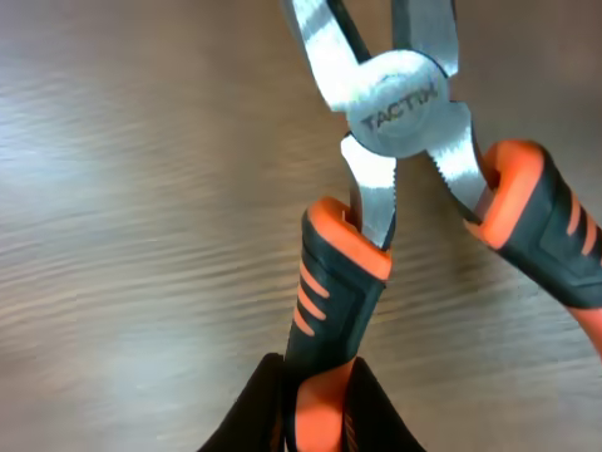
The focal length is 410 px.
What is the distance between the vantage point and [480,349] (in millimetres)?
129

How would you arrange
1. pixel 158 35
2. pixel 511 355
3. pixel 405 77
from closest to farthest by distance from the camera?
pixel 405 77 → pixel 158 35 → pixel 511 355

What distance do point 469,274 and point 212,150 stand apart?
82 mm

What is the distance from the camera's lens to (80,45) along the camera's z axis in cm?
10.3

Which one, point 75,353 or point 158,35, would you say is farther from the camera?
point 75,353

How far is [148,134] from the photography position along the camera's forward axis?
110 millimetres

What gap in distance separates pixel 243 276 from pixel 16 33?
0.086 metres

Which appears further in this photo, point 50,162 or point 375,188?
point 50,162

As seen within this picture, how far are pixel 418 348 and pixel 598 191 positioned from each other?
0.228 feet

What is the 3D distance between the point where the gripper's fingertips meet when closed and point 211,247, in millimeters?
48

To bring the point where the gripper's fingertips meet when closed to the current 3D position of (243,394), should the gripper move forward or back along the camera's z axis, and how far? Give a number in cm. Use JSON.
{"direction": "back", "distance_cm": 2.3}

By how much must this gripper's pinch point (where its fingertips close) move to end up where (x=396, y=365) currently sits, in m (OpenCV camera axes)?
(0.029, 0.011, 0.037)

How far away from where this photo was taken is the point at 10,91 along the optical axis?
0.352 ft

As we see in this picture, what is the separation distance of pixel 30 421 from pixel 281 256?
11.2cm

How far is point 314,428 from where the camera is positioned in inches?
2.82

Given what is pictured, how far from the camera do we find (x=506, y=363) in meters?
0.130

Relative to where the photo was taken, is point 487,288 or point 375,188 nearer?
point 375,188

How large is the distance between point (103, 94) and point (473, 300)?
4.72 inches

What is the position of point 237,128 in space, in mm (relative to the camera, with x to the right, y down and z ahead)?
(-17, -26, 108)

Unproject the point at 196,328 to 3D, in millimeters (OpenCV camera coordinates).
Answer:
(-33, 32, 130)

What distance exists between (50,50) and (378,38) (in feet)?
0.270

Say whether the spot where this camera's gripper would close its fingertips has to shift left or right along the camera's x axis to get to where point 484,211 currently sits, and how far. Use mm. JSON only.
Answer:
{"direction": "right", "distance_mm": 28}

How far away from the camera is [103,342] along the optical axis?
13.4 cm

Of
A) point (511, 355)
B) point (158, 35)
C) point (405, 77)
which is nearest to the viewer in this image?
point (405, 77)

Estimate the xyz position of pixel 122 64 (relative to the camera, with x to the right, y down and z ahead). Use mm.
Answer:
(-45, -41, 104)

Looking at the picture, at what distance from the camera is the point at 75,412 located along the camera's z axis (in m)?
0.145

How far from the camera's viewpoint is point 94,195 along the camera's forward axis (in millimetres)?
116
